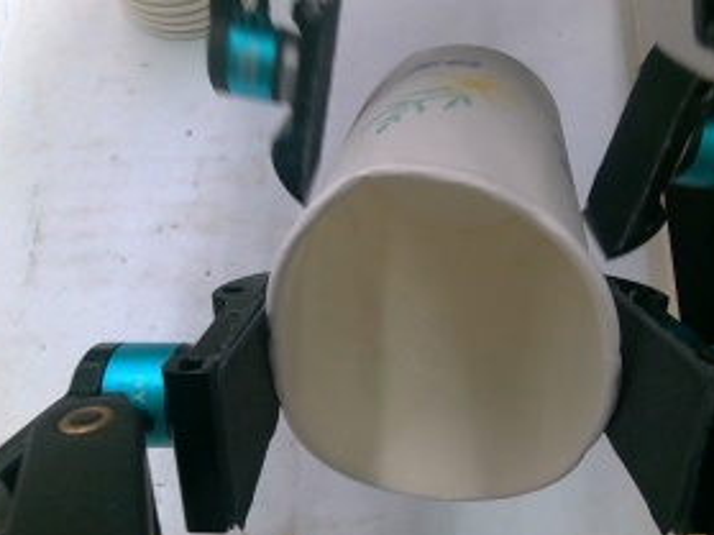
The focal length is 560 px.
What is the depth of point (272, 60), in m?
0.11
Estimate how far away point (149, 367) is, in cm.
8.2
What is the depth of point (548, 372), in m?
0.09
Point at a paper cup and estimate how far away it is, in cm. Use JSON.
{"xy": [446, 362], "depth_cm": 10.0}
